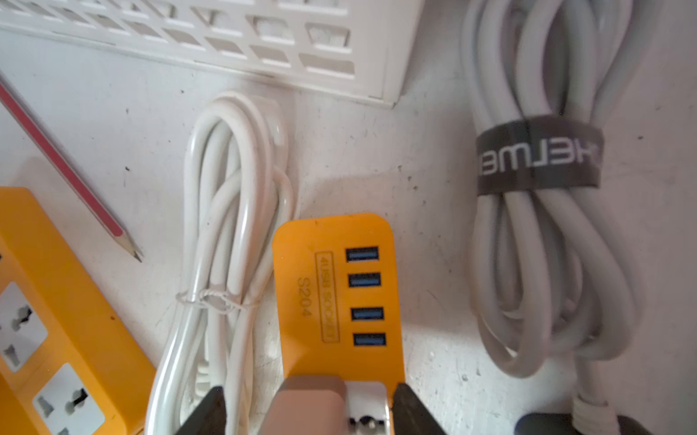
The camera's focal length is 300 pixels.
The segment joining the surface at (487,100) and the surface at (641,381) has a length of 0.127 metres.
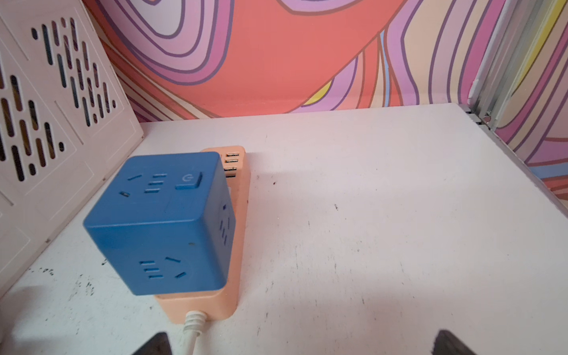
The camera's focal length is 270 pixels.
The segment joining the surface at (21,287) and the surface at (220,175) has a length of 0.187 metres.
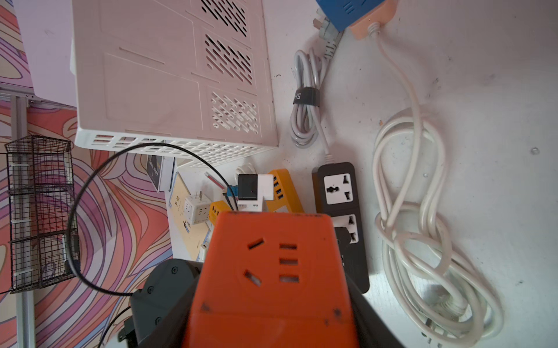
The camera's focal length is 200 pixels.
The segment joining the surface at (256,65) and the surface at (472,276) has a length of 0.389 metres.
